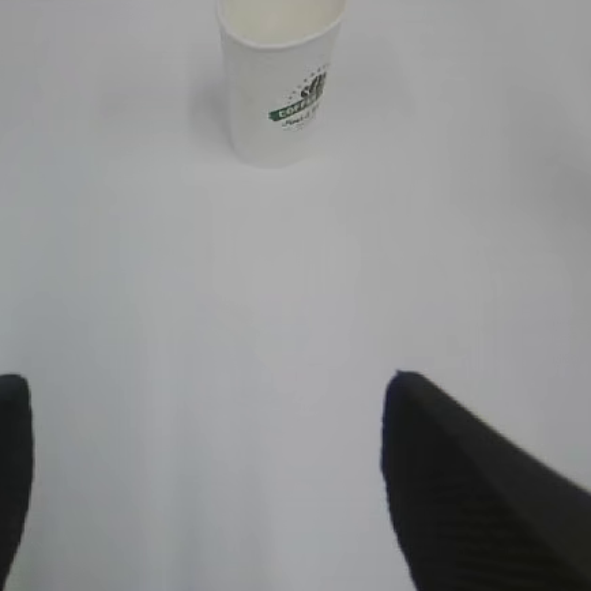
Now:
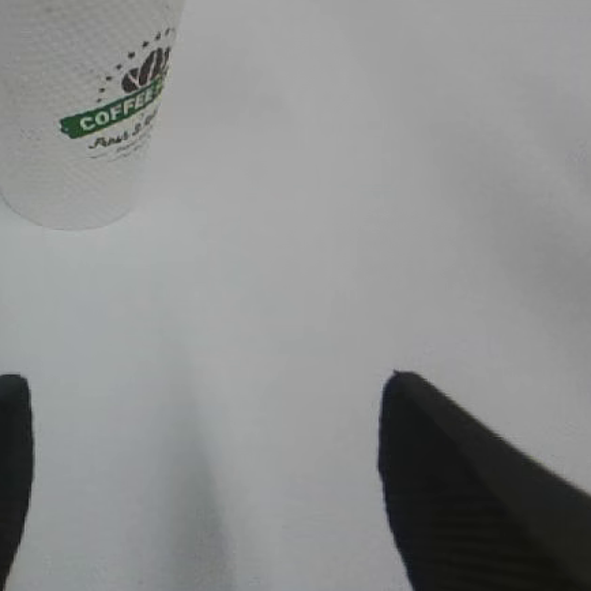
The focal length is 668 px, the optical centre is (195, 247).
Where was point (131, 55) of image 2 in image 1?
[305, 80]
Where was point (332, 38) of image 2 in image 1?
[452, 38]
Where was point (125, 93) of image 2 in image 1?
[302, 97]
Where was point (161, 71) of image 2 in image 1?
[321, 85]
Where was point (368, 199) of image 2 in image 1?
[452, 152]
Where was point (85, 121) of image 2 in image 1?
[281, 113]
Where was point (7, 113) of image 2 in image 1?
[242, 108]
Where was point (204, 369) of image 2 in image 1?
[336, 240]
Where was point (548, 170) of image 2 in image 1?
[590, 133]
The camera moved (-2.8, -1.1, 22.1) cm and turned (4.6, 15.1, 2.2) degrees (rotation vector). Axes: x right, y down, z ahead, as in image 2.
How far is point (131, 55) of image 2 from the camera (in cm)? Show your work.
Same point in image 1: (305, 80)
Lens distortion: small
Corrected for the turn = (305, 80) rotated by (-4.6, -15.1, -2.2) degrees = (122, 137)
Disparity in y = 137 - 55 = 82 px
Pixels from centre = 137 - 247 = -110 px
Depth = (focal length × move down - pixels from centre × move ahead) / disparity = (668 × (-1.1) - (-110) × 22.1) / 82 = (-734.8 - (-2431)) / 82 = 1696.2 / 82 = 20.7 cm
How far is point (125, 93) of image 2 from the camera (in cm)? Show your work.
Same point in image 1: (302, 97)
Lens distortion: small
Corrected for the turn = (302, 97) rotated by (-4.6, -15.1, -2.2) degrees = (120, 153)
Disparity in y = 153 - 93 = 60 px
Pixels from centre = 153 - 247 = -94 px
Depth = (focal length × move down - pixels from centre × move ahead) / disparity = (668 × (-1.1) - (-94) × 22.1) / 60 = (-734.8 - (-2077.4)) / 60 = 1342.6 / 60 = 22.4 cm
